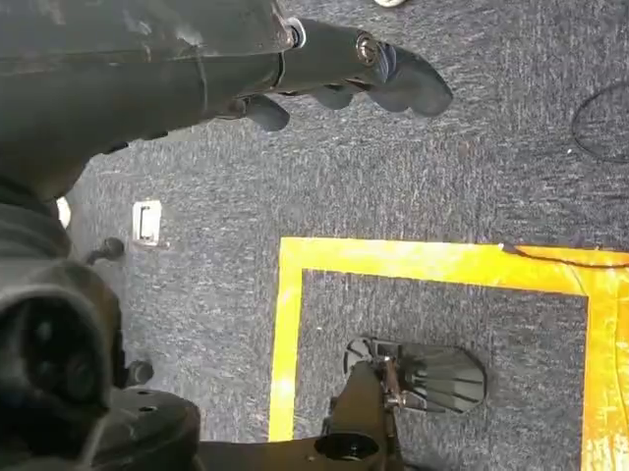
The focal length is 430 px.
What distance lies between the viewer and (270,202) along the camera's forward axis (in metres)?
0.93

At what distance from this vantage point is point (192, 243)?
1.07 metres

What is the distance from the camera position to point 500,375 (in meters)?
0.63

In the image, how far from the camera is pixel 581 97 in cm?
59.7

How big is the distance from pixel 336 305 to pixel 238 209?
0.34 meters

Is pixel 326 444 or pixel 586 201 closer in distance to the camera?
pixel 326 444

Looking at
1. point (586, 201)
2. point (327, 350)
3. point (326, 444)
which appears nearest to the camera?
point (326, 444)

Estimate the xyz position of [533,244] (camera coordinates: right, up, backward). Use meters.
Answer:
(0.328, -0.014, -0.619)

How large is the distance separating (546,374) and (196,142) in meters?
0.92

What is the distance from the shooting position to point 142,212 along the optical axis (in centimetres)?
119.9

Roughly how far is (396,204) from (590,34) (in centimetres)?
38.4

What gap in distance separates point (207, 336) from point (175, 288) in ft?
0.54

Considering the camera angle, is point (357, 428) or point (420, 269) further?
point (420, 269)

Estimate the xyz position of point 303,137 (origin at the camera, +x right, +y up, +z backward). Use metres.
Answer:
(-0.022, 0.204, -0.897)

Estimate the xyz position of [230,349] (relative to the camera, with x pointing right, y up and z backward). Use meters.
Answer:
(-0.186, -0.257, -0.967)

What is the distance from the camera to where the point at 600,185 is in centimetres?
57.5

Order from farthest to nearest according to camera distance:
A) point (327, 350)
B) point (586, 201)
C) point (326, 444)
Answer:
point (327, 350)
point (586, 201)
point (326, 444)

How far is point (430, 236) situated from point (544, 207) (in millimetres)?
182

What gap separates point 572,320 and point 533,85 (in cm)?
35.8

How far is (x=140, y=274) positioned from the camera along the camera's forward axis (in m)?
1.18

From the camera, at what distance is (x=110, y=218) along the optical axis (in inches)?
50.83

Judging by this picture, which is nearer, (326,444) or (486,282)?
(326,444)

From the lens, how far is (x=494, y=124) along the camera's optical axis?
26.30 inches
